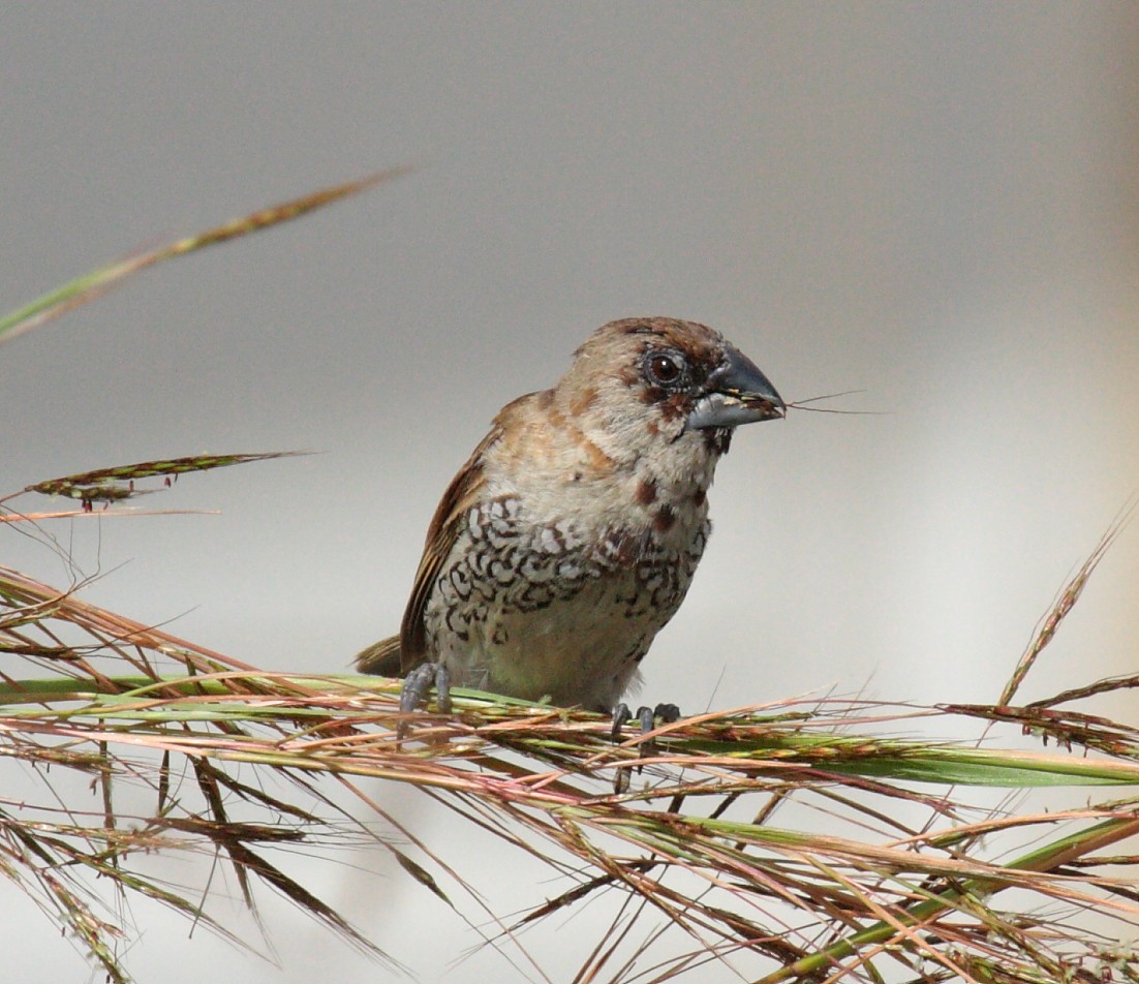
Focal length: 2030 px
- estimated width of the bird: 1.5 inches.
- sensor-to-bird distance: 11.6 inches.
